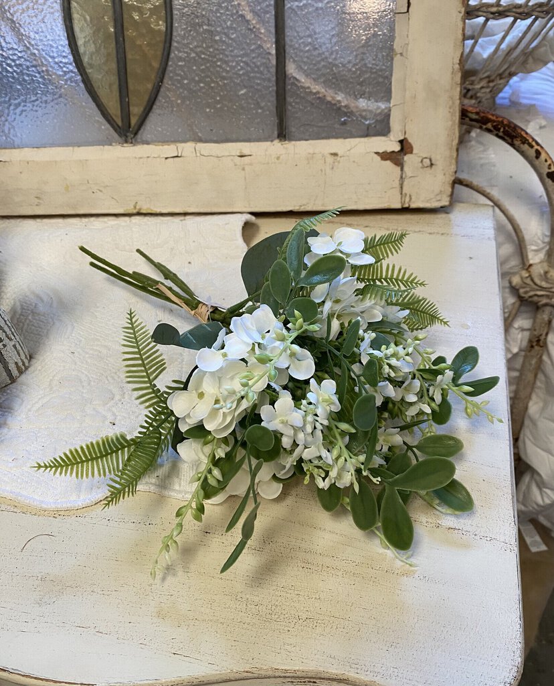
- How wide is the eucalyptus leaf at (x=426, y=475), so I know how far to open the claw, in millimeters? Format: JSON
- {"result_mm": 18}
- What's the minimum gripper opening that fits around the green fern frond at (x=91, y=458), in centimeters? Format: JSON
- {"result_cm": 2.0}
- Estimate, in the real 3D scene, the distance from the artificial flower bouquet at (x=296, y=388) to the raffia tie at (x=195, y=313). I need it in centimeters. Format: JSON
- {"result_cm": 13.9}
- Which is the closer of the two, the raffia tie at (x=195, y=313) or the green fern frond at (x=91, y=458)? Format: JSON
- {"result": "green fern frond"}
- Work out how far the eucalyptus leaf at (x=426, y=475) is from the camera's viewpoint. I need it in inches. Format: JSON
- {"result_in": 18.7}
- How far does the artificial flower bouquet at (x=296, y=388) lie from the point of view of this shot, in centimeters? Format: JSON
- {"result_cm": 49.8}
